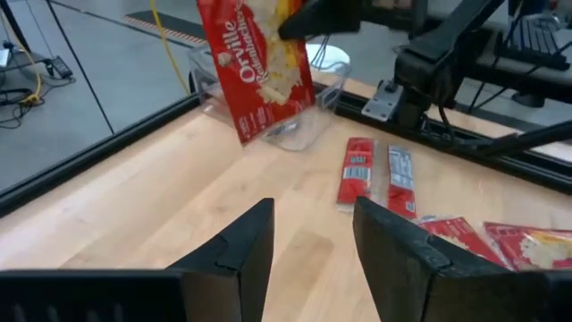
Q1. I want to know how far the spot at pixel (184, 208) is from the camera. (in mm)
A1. 366 mm.

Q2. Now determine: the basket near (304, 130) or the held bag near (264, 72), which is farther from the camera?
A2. The basket.

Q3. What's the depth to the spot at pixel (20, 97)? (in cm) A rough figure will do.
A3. 205 cm.

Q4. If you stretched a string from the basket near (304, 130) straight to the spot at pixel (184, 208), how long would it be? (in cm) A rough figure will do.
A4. 24 cm.

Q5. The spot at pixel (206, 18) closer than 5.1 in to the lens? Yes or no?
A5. No.

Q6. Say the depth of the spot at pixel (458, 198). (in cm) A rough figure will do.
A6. 42 cm.

